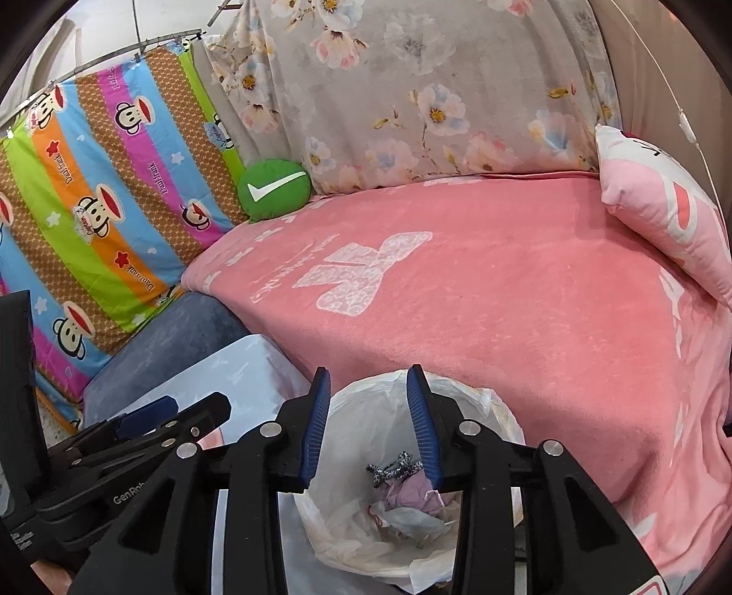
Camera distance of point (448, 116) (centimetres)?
approximately 66.7 cm
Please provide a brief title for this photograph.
Gripper Before a Pink-Covered Bed
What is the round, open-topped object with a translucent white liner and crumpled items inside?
A waste bin
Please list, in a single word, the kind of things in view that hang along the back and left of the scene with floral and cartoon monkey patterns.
Curtains
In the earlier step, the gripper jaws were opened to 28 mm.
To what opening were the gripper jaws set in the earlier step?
28 mm
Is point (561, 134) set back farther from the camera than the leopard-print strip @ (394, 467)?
yep
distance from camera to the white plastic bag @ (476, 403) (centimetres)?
approximately 28.8 cm
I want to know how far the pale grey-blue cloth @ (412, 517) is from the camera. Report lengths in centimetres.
approximately 32.5 cm
